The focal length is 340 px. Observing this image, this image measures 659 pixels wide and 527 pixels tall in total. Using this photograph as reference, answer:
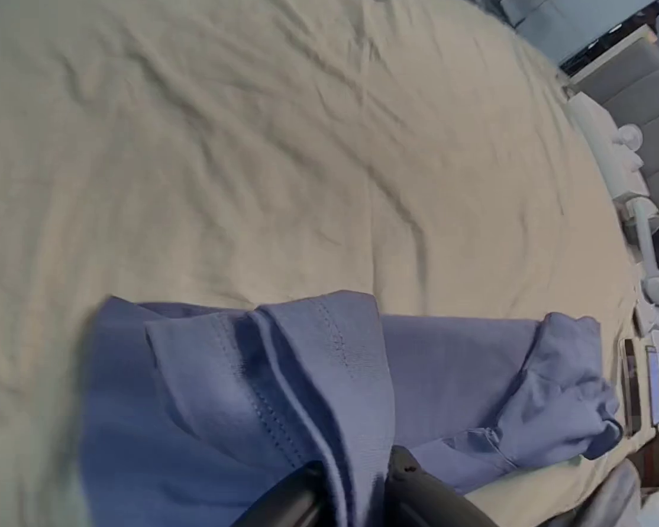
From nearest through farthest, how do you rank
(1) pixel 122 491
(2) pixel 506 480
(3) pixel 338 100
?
(1) pixel 122 491 < (2) pixel 506 480 < (3) pixel 338 100

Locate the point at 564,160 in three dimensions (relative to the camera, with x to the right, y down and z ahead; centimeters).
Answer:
(42.5, -20.7, 50.5)

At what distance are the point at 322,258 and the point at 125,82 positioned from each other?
8.46 inches

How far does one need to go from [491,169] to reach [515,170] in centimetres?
6.1

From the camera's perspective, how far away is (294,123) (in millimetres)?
263

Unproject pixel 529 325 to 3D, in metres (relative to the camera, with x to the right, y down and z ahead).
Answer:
(0.171, 0.050, 0.249)

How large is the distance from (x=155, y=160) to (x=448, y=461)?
0.276 m

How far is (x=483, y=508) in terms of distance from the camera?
195 millimetres

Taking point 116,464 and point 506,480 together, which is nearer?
point 116,464

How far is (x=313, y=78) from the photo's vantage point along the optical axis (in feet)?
0.969

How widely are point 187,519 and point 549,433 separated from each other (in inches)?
10.33

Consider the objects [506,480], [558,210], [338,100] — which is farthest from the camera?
[558,210]

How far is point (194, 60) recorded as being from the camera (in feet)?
0.816

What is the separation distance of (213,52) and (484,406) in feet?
1.217

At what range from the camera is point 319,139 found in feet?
0.875

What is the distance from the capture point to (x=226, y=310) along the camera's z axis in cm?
18.7

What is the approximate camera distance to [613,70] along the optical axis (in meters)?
0.732

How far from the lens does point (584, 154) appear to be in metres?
0.583

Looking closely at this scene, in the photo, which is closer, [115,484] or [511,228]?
[115,484]

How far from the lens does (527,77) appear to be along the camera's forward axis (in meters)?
0.612

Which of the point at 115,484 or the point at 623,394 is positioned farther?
the point at 623,394

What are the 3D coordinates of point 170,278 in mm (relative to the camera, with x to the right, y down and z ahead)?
(-92, 7, 182)

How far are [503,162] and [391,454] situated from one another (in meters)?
0.410
